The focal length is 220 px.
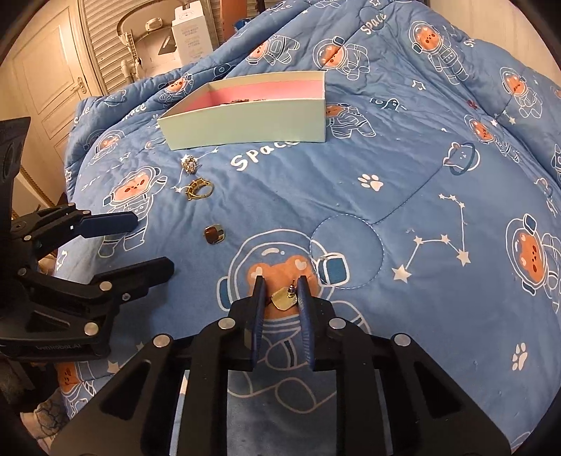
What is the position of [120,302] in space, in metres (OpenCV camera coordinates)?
(-0.085, 0.041, 0.087)

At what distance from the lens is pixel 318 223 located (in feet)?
0.48

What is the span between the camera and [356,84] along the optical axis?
0.29 m

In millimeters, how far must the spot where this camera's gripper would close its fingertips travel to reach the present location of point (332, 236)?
46

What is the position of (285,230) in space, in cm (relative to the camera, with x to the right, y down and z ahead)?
(0.4, 0.3, 14.5)

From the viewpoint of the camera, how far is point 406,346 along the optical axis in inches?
2.38

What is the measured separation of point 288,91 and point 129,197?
0.898ft

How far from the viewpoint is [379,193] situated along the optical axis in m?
0.16

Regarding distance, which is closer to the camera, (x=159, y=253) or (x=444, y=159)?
(x=159, y=253)

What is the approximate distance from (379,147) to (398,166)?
0.03 metres

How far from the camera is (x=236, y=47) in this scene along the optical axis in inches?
13.14

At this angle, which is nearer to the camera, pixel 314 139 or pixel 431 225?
pixel 431 225

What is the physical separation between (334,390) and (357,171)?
16.4 cm

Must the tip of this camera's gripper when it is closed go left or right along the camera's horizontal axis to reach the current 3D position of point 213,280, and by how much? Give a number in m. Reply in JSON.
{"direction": "left", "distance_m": 0.042}

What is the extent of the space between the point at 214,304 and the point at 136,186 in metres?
0.17

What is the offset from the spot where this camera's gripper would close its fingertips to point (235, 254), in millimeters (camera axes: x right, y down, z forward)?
(-30, -19, 7)

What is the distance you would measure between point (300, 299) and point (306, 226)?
0.06m

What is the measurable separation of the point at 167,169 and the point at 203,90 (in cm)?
17.8

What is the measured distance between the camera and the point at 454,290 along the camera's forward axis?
97 millimetres

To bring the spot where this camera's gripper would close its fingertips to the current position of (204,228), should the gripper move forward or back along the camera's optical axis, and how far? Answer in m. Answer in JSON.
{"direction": "forward", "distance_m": 0.023}

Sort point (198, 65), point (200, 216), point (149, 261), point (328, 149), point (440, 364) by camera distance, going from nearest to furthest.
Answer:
point (440, 364), point (149, 261), point (200, 216), point (328, 149), point (198, 65)

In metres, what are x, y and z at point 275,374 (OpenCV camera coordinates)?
(-0.002, 0.072, 0.087)

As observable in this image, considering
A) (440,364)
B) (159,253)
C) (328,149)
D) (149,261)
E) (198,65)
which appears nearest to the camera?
(440,364)

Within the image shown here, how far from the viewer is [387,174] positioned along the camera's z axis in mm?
168

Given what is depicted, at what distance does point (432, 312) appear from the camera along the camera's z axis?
93mm

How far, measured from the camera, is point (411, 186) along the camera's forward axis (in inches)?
6.16

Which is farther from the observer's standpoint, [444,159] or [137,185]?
[137,185]
